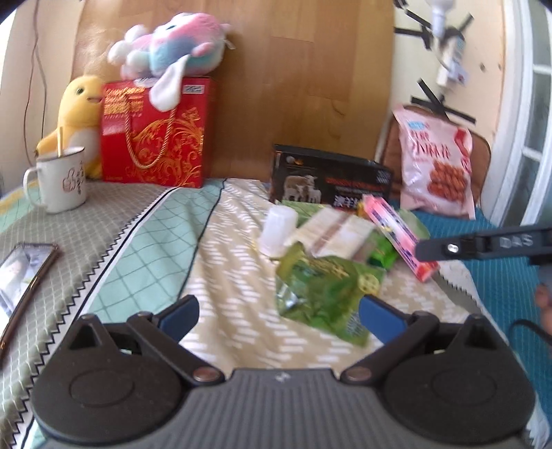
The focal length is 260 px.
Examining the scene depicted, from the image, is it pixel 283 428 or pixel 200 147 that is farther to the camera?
pixel 200 147

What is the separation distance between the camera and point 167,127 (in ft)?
1.213

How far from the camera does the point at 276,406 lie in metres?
0.048

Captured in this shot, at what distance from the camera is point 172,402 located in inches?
1.81

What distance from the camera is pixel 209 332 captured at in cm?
15.6

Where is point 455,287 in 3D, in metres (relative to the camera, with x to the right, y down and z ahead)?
(0.201, 0.057, 0.245)

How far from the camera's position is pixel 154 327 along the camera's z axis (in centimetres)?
8.0

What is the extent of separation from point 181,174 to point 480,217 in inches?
26.45

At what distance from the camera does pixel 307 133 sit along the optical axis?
1.639 ft

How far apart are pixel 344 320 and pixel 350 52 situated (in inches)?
19.47

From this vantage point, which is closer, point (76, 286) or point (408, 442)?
point (408, 442)

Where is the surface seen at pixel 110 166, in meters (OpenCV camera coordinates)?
(-0.313, -0.131, 0.383)

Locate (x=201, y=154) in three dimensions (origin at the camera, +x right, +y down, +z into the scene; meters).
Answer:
(-0.135, -0.141, 0.405)

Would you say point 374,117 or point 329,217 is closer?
point 329,217

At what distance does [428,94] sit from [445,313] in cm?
51.7

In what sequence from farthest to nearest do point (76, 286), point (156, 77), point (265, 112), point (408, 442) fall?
point (265, 112)
point (156, 77)
point (76, 286)
point (408, 442)

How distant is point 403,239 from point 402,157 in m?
0.295

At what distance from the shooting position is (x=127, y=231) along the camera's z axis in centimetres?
24.8

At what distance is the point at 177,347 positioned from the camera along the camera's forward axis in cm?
6.9

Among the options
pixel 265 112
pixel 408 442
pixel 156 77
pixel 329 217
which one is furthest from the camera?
pixel 265 112

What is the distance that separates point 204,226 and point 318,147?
33.1 cm

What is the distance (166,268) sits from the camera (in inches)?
8.12

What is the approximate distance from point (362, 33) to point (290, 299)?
0.529 meters
